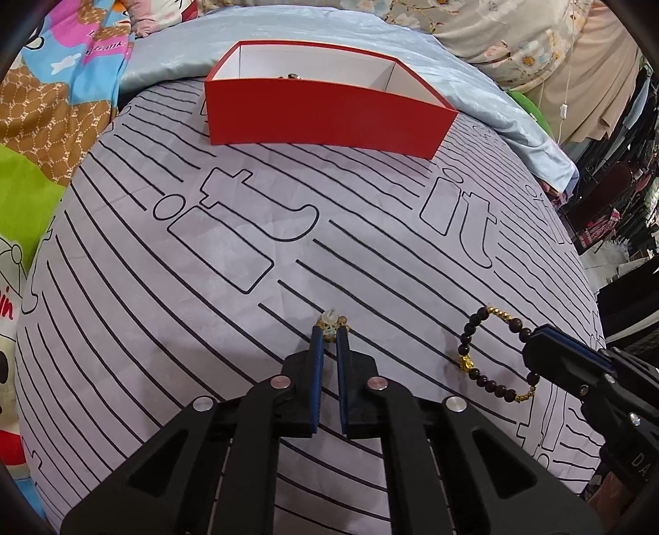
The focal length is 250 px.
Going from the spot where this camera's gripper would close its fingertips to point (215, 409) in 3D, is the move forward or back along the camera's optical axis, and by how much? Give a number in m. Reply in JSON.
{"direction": "back", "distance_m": 0.068}

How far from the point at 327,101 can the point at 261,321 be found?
17.2 centimetres

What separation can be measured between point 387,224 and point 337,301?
73 mm

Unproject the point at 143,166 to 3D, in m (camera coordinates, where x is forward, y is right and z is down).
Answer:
(0.166, -0.164, -0.089)

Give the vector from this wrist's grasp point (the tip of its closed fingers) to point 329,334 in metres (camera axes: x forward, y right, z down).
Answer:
(0.003, 0.000, 0.001)

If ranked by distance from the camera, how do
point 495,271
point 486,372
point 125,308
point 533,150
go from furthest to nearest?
point 533,150
point 495,271
point 486,372
point 125,308

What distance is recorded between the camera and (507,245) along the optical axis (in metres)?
0.207

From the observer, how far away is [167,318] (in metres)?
0.121

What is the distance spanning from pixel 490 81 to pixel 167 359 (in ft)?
4.338

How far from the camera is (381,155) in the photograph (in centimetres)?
22.5

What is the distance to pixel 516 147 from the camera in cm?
41.2

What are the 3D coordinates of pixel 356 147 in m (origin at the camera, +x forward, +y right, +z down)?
(0.223, 0.025, -0.115)

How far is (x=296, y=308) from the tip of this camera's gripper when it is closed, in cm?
2.5

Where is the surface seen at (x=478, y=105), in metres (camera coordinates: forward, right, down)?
(0.357, 0.292, -0.318)

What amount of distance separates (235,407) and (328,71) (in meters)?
0.393

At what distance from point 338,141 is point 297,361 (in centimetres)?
19.6

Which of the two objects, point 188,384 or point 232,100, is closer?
point 188,384

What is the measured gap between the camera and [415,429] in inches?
2.22

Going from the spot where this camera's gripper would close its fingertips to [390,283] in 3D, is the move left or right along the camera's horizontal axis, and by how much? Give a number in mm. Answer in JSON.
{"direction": "right", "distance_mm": 40}

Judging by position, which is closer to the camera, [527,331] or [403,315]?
[527,331]

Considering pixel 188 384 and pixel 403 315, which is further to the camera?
pixel 403 315

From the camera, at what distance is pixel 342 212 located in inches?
7.09

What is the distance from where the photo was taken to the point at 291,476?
96 mm

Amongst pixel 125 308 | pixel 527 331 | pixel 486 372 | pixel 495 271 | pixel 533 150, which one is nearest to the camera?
pixel 527 331

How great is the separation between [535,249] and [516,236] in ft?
0.113

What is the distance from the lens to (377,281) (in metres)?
0.160

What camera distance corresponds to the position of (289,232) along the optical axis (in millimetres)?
164
